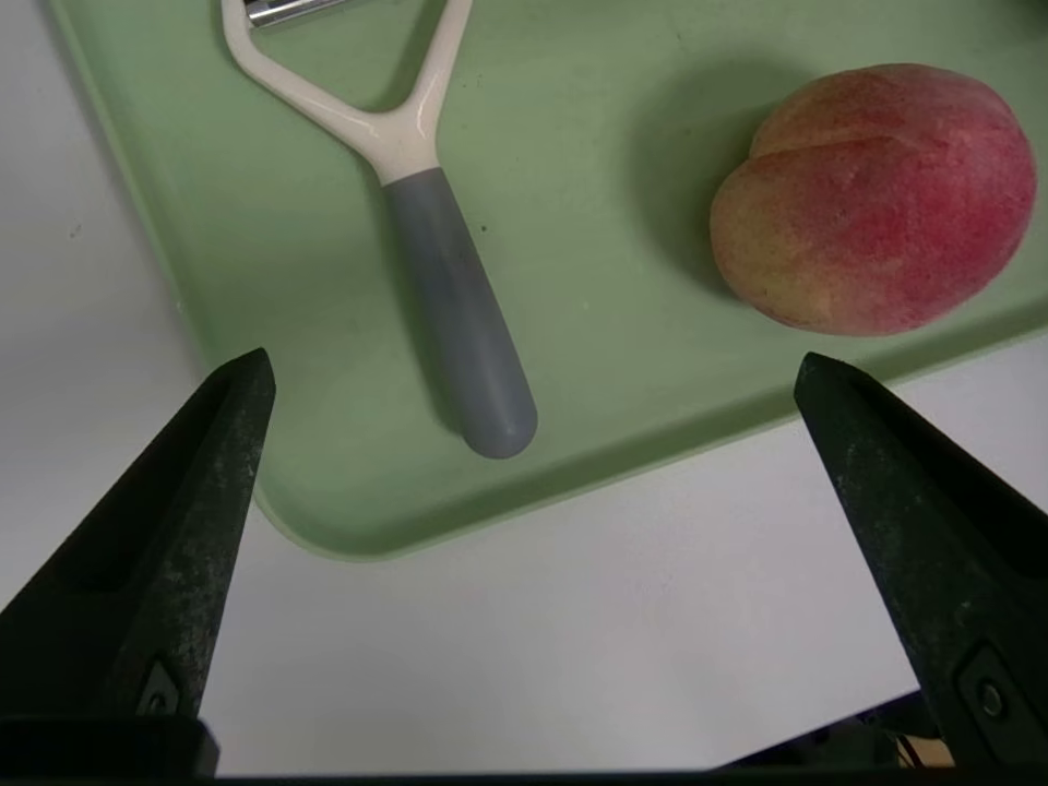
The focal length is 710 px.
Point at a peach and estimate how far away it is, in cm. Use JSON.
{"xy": [872, 197], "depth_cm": 15.6}
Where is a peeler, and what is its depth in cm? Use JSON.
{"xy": [452, 306], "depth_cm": 19.7}
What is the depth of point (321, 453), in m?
0.220
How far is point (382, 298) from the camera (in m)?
0.211
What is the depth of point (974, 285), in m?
0.171
